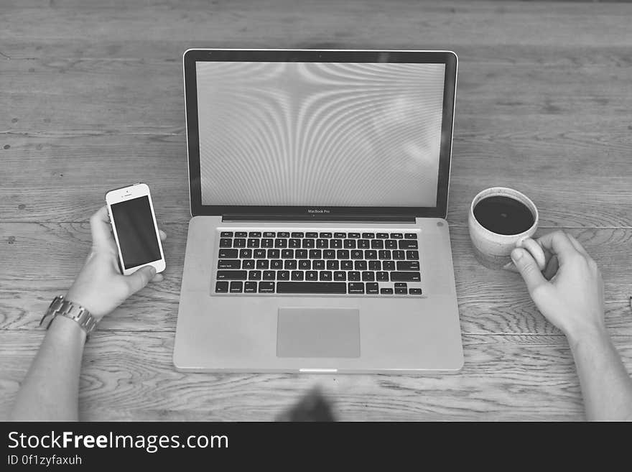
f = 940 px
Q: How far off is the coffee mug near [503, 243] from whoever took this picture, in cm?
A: The camera is 120.5cm from the coffee mug near [503, 243].
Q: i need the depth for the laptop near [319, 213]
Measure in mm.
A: That's 1270mm.
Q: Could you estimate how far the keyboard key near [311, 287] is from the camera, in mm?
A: That's 1204mm.
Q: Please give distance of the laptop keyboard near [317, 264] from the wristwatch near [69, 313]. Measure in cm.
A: They're about 31.9cm apart.
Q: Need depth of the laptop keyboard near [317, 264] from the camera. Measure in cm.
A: 122.3cm or so.
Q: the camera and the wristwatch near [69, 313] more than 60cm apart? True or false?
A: true
